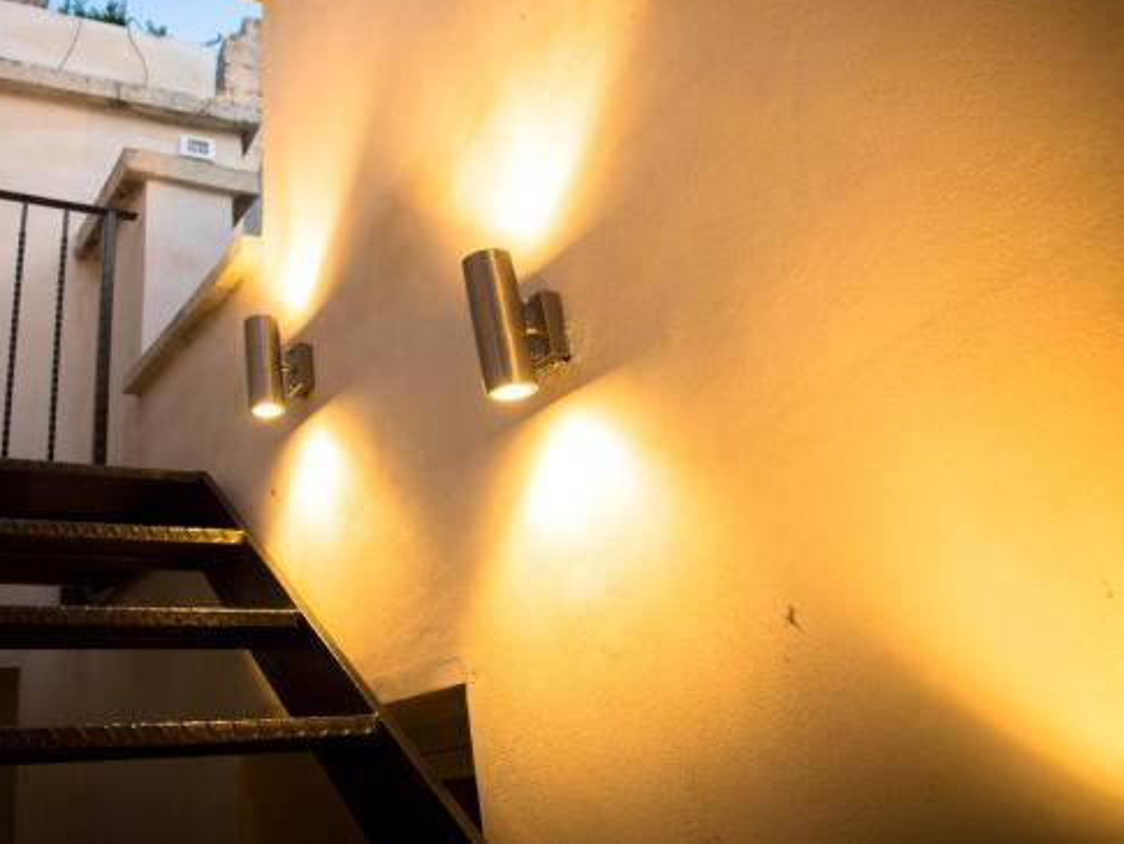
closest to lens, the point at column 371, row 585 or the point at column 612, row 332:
the point at column 612, row 332
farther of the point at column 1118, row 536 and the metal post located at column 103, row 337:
the metal post located at column 103, row 337
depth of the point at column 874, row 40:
2.41 m
